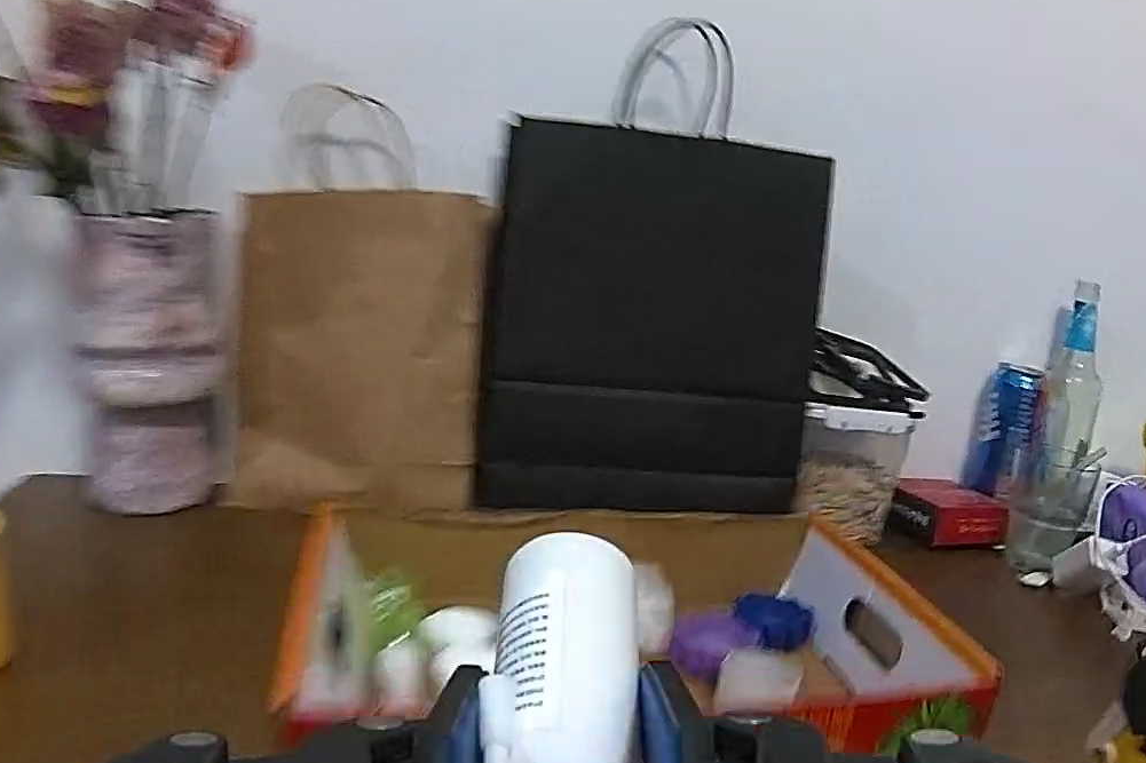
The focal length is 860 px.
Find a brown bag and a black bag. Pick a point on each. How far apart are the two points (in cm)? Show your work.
Brown bag: at (356, 285), depth ≈ 64.8 cm
Black bag: at (656, 269), depth ≈ 62.0 cm
Difference across the image ≈ 23.2 cm
Depth difference = 64.8 - 62.0 = 2.8 cm
Total distance = √(difference across the image² + depth difference²) = √(23.2² + 2.8²) = 23.4 cm
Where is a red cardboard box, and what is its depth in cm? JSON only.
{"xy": [935, 511], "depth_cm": 71.3}
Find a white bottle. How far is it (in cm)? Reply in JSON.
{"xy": [567, 657], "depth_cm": 13.9}
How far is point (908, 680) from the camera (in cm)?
42.9
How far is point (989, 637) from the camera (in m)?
0.562
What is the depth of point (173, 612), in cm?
49.4
